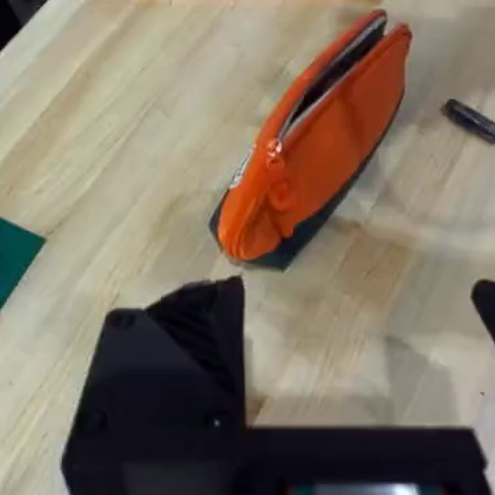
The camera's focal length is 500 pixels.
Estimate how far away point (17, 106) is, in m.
0.488
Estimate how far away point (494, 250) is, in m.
0.405
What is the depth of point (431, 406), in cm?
36.5
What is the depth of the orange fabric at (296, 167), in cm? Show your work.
True size ≈ 20.7 cm
Edge pixels: (234, 257), (392, 30)
Size in pixels = √((392 − 234)² + (257 − 30)²) = 277 px
Distance = focal length × true size ÷ size in pixels = 500 × 20.7 ÷ 277 = 37.4 cm
